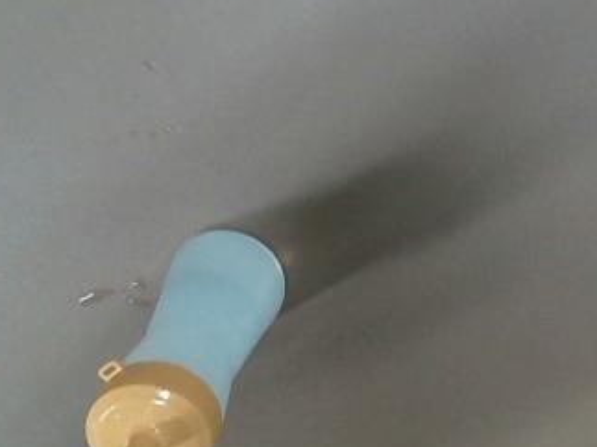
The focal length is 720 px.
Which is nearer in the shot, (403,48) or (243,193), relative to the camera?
(403,48)

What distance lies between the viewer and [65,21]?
41.2 centimetres

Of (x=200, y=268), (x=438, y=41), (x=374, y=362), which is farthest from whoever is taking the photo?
(x=374, y=362)

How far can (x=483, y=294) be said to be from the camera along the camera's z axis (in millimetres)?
434

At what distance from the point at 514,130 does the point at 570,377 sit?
0.171m

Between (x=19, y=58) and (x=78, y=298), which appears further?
(x=78, y=298)

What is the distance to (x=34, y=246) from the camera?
46.2 centimetres

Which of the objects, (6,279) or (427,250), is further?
(6,279)

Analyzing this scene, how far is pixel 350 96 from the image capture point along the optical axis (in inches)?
15.92

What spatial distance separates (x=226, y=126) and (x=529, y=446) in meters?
0.291

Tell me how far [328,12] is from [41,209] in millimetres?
208

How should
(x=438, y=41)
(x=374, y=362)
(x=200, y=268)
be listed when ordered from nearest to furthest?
1. (x=438, y=41)
2. (x=200, y=268)
3. (x=374, y=362)

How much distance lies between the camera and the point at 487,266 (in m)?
0.428

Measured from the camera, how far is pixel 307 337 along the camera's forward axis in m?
0.460

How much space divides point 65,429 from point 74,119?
0.218 metres

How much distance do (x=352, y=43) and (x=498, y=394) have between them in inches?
9.56

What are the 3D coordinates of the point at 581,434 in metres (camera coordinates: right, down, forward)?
(0.193, 0.145, 0.460)

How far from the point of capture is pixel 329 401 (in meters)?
0.475

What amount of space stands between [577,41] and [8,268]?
1.197 feet

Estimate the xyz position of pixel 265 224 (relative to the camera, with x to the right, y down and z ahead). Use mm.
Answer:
(-19, 1, 438)

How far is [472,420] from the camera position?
46.6cm

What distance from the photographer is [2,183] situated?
0.450 meters

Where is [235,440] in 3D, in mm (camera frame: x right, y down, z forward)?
(-43, 150, 495)
